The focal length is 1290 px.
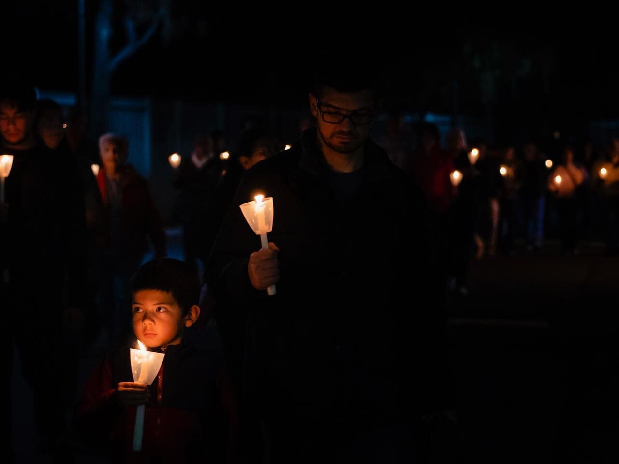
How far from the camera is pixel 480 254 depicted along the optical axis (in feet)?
65.4

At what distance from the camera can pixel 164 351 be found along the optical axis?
448 centimetres

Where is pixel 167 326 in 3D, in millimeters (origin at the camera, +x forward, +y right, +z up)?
(4542, -501, -335)

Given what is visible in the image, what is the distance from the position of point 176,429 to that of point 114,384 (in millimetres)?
272

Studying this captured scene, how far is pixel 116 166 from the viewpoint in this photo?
9768 mm

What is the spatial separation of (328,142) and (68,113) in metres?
6.32

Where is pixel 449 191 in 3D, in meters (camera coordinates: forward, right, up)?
(12.83, 1.39, 0.40)

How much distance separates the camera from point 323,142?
4157mm

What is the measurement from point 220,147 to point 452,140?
3110mm

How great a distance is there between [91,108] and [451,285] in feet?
43.3

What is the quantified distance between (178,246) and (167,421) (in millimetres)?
17513

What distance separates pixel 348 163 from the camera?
163 inches

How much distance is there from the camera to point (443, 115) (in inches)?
1709

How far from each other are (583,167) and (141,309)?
1786 centimetres

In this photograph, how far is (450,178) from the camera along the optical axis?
42.0 feet

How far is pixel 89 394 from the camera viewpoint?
4.37 m

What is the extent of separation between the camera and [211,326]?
11953 millimetres

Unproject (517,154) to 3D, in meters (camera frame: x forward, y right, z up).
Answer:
(29.69, 4.78, 1.77)

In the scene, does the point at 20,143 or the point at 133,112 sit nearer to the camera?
the point at 20,143
